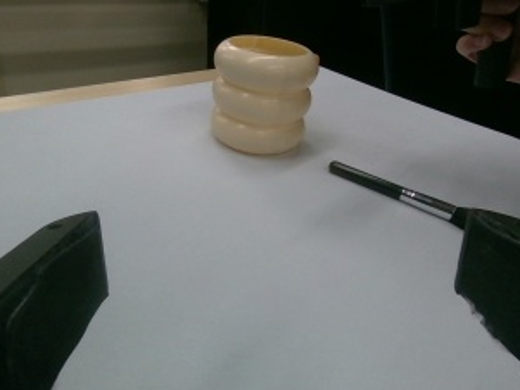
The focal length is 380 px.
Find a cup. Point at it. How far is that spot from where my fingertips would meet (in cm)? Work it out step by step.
Where the fingertips would meet: pixel (275, 225), depth ≈ 11.4 cm
Cup: pixel (266, 66), depth ≈ 33.2 cm
Ahead = object depth − fingertip depth = 33.2 − 11.4 = 21.8 cm
Right of the fingertips ≈ 1.1 cm
Down from the fingertips ≈ -12.7 cm
Distance = √(ahead² + right² + down²) = √(21.8² + 1.1² + (-12.7)²) = 25.3 cm
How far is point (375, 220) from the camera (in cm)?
31.6
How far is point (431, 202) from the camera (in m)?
0.331
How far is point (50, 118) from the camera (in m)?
0.400
